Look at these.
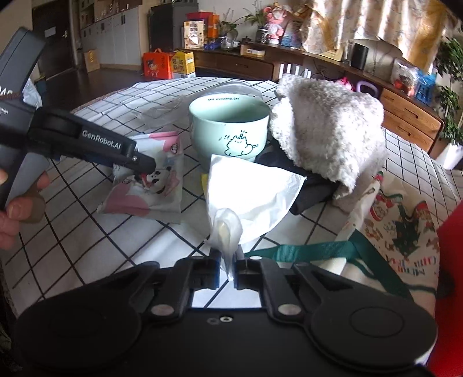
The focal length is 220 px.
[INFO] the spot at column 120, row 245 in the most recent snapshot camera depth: 17.3 cm
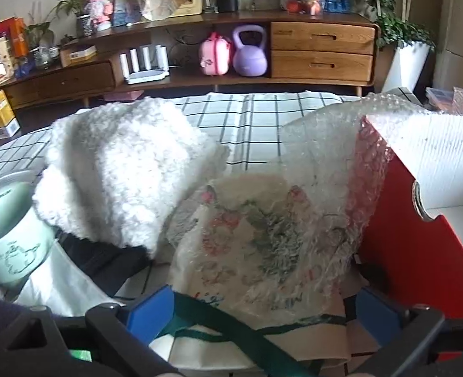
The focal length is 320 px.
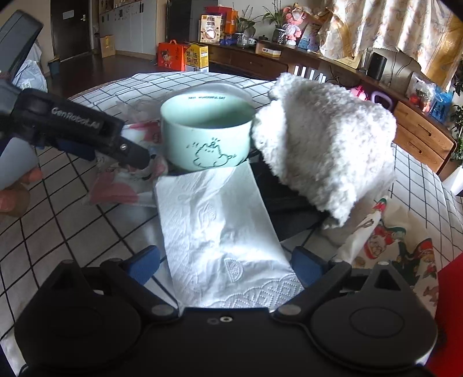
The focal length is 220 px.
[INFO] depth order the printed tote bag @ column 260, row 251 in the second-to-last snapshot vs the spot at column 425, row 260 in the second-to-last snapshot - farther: The printed tote bag @ column 260, row 251 in the second-to-last snapshot
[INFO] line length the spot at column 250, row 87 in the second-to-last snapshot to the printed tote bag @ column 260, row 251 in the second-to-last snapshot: 156.8 cm
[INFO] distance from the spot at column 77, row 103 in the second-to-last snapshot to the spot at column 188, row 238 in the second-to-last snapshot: 191.3 cm
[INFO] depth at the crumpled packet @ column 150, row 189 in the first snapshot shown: 20.2 cm
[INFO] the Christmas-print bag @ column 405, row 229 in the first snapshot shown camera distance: 18.2 cm
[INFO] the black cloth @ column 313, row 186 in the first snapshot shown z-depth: 19.8 cm
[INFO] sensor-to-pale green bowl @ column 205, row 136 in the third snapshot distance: 15.4 cm
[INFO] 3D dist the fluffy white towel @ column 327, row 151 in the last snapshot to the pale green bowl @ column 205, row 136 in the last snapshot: 9.4 cm
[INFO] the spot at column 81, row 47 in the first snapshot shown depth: 306.8 cm
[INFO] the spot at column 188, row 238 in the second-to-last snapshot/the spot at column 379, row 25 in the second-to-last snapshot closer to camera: The spot at column 188, row 238 in the second-to-last snapshot
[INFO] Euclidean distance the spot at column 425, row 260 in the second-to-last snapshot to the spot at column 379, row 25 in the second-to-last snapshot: 152.9 cm
